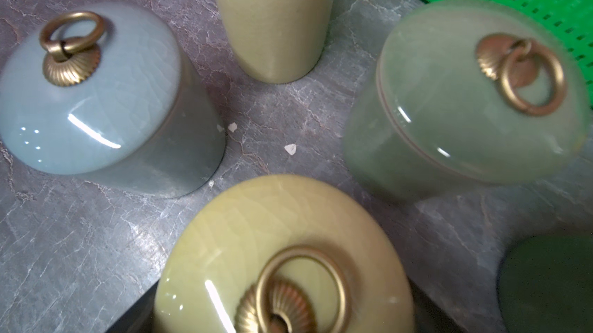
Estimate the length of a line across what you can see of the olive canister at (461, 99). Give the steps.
Real span ≈ 7.6 cm
Edges: (445, 0), (476, 186)
Apparent span = √((476 - 445)² + (186 - 0)²) = 189 px
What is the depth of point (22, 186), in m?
0.178
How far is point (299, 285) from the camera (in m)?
0.060
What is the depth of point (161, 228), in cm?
16.5
